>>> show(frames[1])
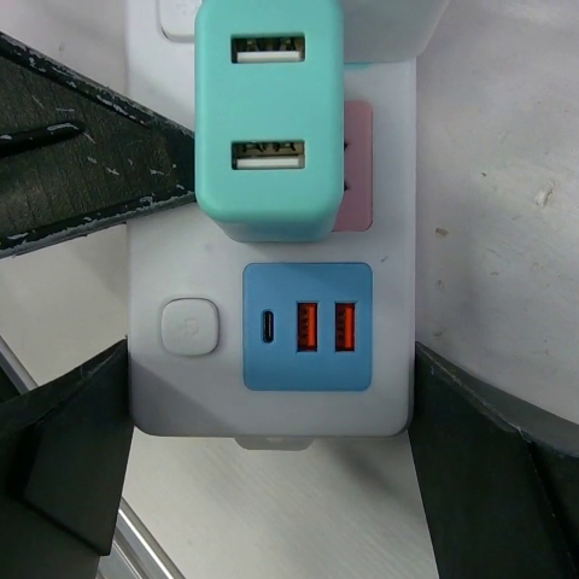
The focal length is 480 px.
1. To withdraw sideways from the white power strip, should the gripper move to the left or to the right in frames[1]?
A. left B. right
B
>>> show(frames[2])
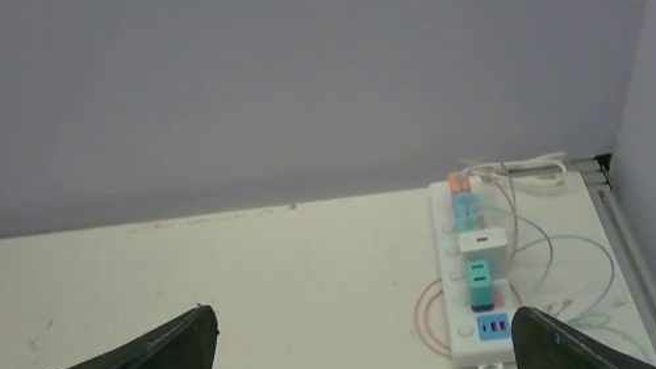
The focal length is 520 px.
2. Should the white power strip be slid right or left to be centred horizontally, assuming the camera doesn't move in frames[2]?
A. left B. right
A
